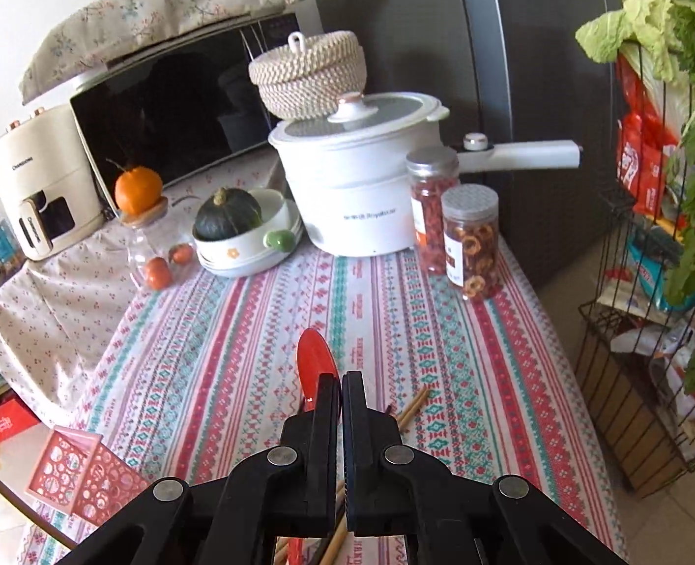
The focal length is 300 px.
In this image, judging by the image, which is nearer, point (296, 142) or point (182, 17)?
point (296, 142)

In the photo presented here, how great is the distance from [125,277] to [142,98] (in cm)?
38.5

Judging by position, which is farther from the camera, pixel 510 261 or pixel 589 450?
pixel 510 261

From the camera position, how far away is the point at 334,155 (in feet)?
1.317

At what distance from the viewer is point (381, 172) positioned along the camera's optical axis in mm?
413

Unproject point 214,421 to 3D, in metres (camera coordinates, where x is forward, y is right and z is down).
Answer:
(0.344, -0.139, 0.146)

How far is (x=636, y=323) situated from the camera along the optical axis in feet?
1.209

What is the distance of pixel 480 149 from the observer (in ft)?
1.512

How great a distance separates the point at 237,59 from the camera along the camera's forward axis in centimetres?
56.9

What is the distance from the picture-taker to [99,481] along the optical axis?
0.677ft

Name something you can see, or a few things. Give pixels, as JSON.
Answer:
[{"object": "slippery red spoon", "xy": [316, 361]}]

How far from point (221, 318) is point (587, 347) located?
0.550 meters

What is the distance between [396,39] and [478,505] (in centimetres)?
80.0

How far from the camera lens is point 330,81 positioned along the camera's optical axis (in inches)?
17.52

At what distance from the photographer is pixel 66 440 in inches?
9.41

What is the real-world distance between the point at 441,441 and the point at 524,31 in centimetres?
60.6

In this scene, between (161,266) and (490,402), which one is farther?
(161,266)

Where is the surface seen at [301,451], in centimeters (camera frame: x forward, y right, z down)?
(8.0, -1.1, 4.1)
